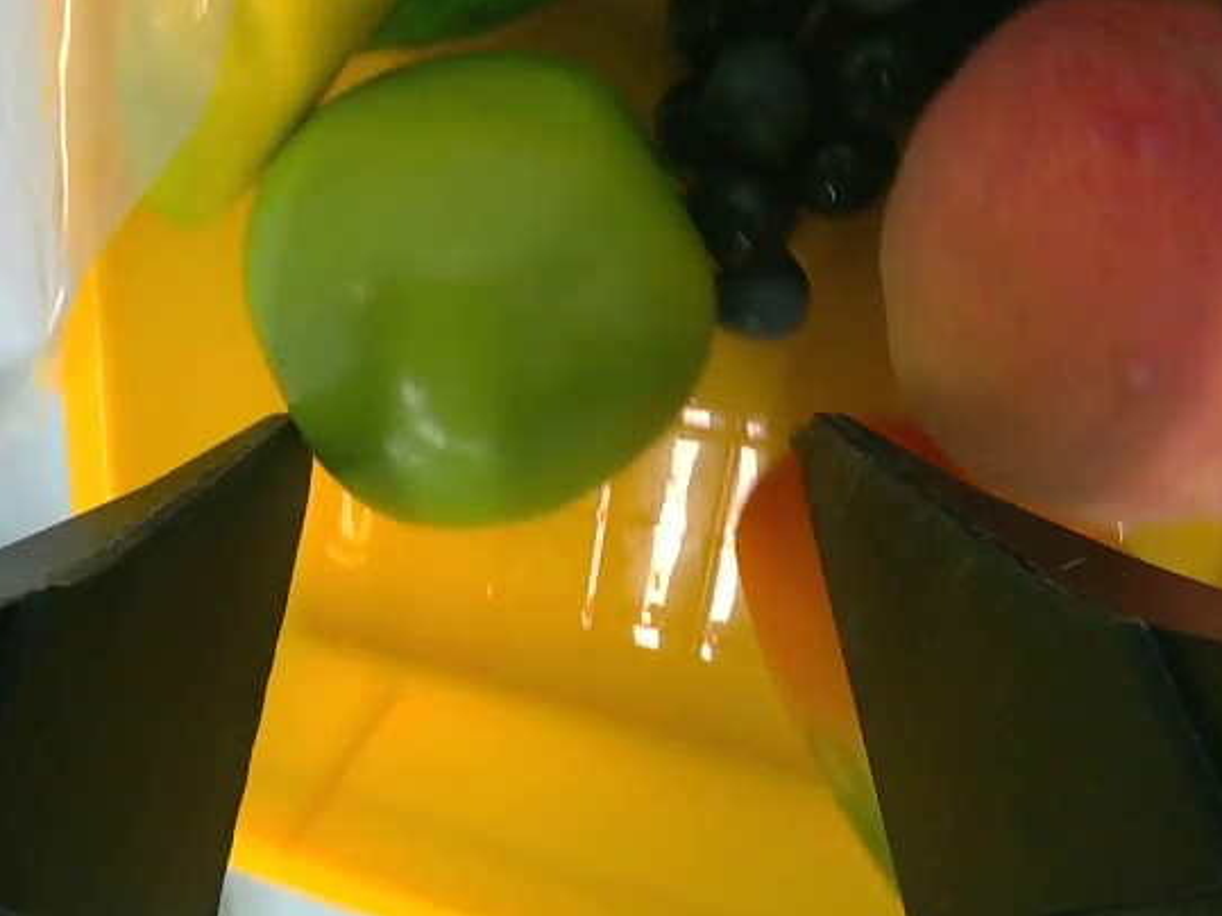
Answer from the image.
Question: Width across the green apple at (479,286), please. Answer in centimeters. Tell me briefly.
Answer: 6.1 centimeters, roughly.

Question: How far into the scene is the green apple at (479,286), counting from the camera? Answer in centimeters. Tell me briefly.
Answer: About 11.1 centimeters from the camera.

